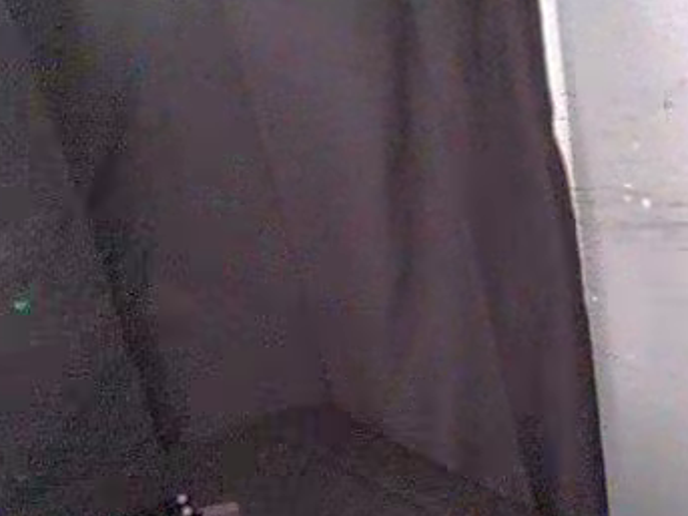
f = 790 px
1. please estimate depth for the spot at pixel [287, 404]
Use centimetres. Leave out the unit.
91.9
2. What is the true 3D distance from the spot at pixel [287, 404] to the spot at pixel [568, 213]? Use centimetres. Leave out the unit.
38.7
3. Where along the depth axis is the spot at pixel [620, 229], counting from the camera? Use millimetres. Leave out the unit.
838
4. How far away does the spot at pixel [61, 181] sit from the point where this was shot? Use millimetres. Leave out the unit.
790
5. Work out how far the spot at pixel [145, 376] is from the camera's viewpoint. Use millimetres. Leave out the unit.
854
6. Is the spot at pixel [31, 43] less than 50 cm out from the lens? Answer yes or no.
no
